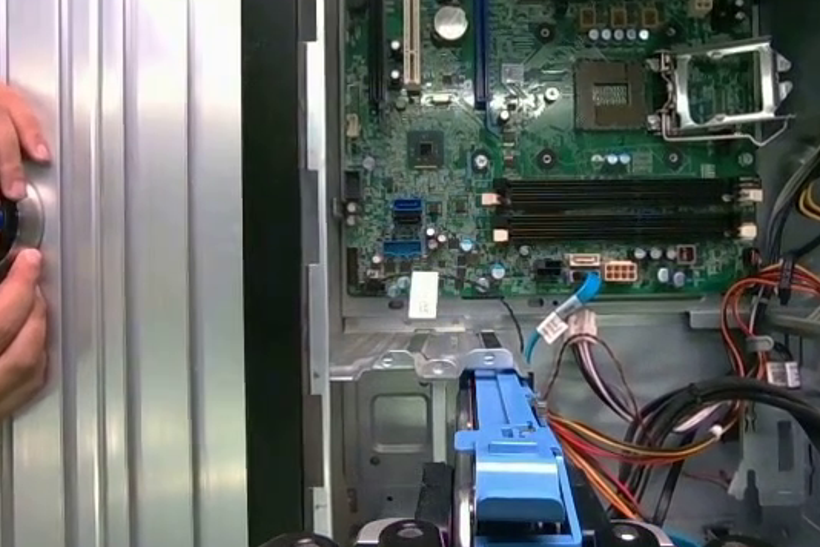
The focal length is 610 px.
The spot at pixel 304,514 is 17 cm above the tabletop.
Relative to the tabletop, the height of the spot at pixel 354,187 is 2 cm.
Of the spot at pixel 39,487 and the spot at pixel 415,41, the spot at pixel 39,487 is lower.
